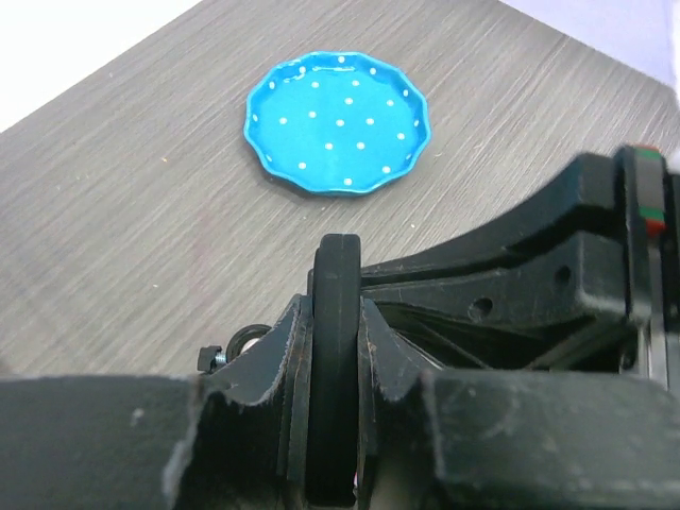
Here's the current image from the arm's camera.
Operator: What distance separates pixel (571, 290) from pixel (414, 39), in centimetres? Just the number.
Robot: 51.4
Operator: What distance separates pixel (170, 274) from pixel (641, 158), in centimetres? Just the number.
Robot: 36.3
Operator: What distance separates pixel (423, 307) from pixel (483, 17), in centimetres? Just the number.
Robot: 54.7
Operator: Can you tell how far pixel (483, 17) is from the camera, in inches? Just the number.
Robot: 21.9
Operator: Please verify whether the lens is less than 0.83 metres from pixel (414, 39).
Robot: Yes.
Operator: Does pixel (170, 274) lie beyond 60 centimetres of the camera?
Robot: No.
